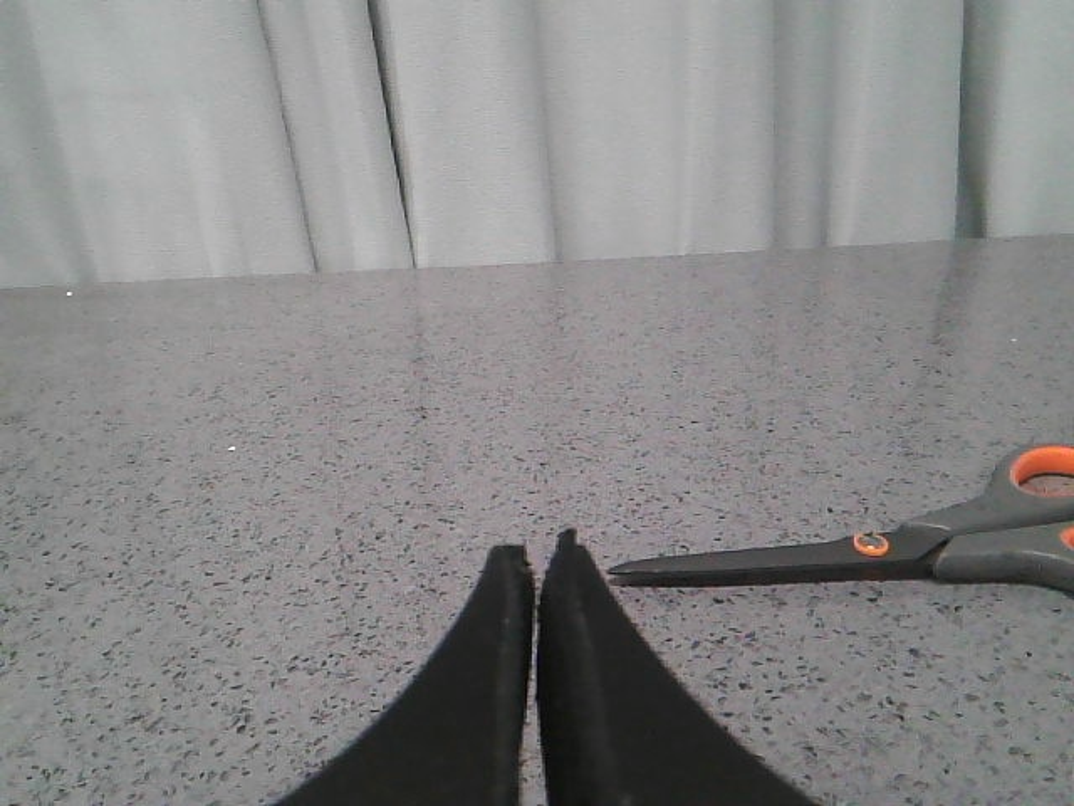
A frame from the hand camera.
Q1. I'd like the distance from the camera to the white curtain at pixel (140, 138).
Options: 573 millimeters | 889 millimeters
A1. 573 millimeters

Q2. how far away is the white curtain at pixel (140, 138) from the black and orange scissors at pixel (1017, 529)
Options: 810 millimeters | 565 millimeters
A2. 565 millimeters

